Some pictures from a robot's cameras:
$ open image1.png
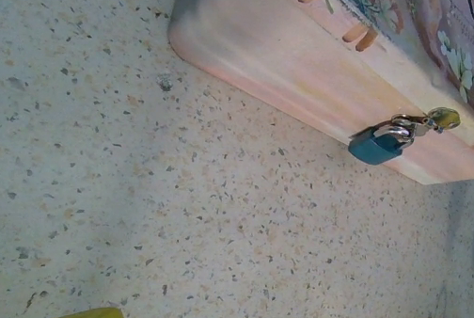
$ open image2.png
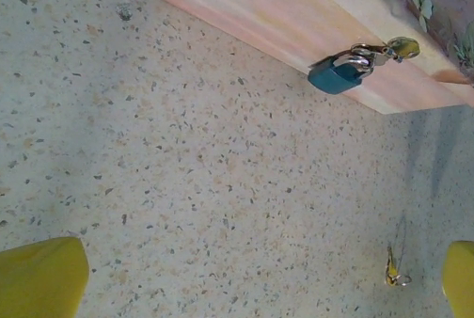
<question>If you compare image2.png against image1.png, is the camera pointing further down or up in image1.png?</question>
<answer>up</answer>
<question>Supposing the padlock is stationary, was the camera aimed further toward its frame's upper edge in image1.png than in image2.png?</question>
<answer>yes</answer>
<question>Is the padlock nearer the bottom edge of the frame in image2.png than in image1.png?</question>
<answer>no</answer>
